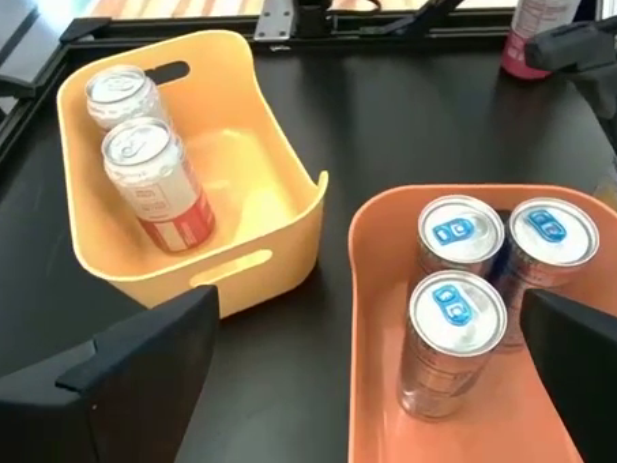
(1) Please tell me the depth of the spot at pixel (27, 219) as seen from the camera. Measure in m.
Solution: 0.495
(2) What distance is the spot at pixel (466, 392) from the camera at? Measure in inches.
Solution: 10.7
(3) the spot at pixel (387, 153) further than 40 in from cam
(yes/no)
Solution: no
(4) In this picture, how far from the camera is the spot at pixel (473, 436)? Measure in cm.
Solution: 31.3
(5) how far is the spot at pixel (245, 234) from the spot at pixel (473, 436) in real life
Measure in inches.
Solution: 10.4
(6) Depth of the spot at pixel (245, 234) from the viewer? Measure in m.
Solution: 0.439
